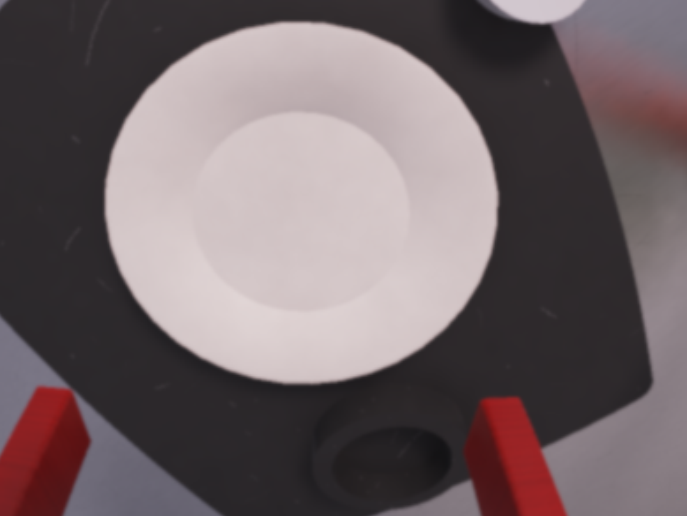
Going by depth from the camera, is the point at (15, 262) the nearer one relative to the point at (124, 405)? Reply YES or NO.
YES
Roughly how far is the plate at pixel (301, 202) from the point at (629, 94) in the actual scene?
17.1 centimetres
Roughly how much farther back than the plate at pixel (301, 202) is the point at (350, 398)?
6.0 centimetres
which one is more distant the point at (124, 294) or the point at (629, 94)
the point at (124, 294)
